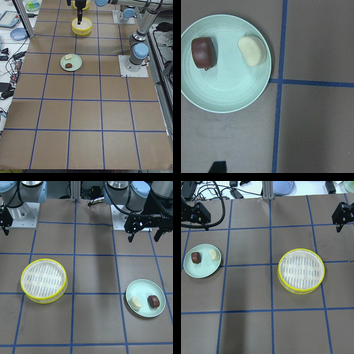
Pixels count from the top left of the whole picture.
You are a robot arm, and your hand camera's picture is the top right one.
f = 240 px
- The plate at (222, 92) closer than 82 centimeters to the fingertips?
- yes
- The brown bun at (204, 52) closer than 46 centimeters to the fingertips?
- yes
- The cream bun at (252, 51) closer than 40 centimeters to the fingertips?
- yes
